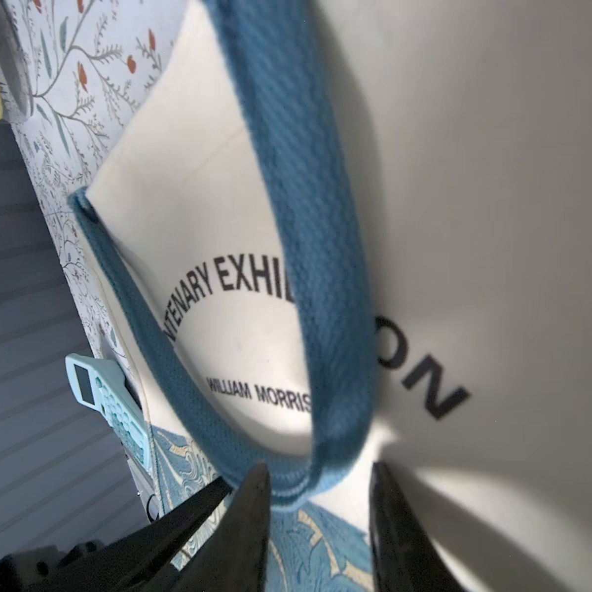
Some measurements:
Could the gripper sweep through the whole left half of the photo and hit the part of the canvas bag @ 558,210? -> No
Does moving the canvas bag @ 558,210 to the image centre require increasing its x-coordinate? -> No
